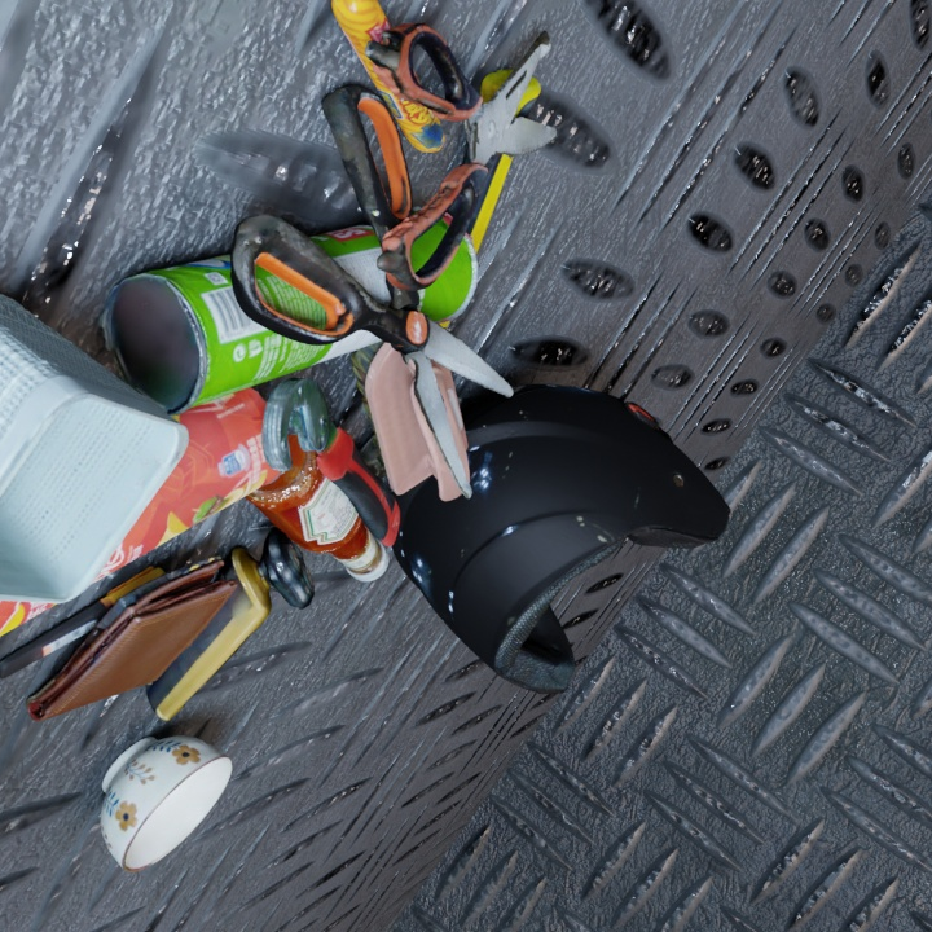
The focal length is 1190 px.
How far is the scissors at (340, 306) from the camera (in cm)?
61.8
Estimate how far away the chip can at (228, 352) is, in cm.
63.9
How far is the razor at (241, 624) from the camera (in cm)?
85.2
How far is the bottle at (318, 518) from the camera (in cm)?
83.0
